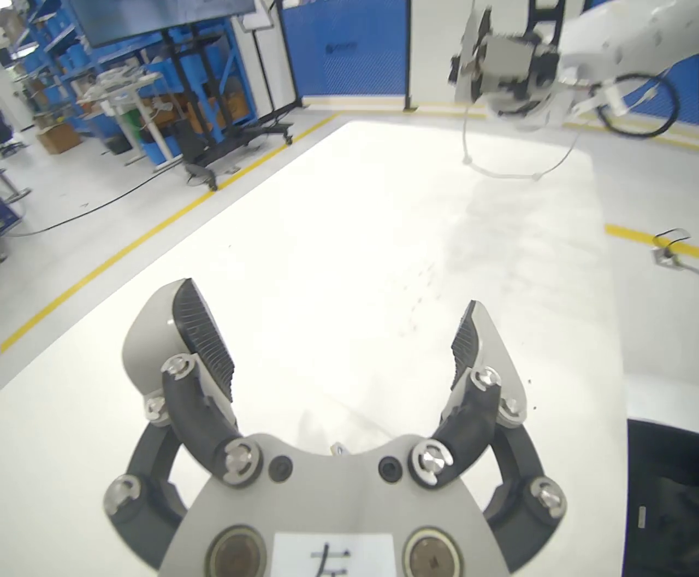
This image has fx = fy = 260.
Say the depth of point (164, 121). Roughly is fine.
2392 mm
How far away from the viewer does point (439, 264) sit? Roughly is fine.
338 mm
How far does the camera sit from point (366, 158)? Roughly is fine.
568 mm
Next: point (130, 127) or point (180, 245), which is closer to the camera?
Point (180, 245)
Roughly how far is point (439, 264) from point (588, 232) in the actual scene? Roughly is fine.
241 mm
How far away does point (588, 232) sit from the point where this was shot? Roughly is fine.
360 mm
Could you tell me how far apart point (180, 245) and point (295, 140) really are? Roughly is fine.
2650 mm
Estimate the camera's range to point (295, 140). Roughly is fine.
2624 mm
